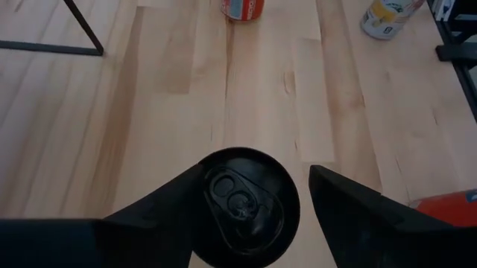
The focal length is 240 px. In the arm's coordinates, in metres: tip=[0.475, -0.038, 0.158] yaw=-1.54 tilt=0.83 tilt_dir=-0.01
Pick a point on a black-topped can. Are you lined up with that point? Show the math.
Black-topped can: pixel (242, 205)
Spot straight below the gripper: (261, 180)
Gap right in the picture ~ -0.008 m
Gap up in the picture ~ -0.012 m
Picture right, in the arm's axes = (cos(yaw), sin(yaw)) = (cos(-1.54), sin(-1.54)) = (0.031, -1.000)
Picture up, in the arm's axes = (-sin(yaw), cos(yaw)) = (1.000, 0.031)
Move = gap right * picture right + gap up * picture up = -0.008 * (0.031, -1.000) + (-0.012) * (1.000, 0.031) = (-0.012, 0.008) m
Target = tip + move = (0.475, -0.038) + (-0.012, 0.008) = (0.463, -0.030) m
Distance to move = sqrt((-0.012)**2 + 0.008**2) = 0.014 m
Lined up (within 0.02 m)? 0.014 < 0.02, so yes
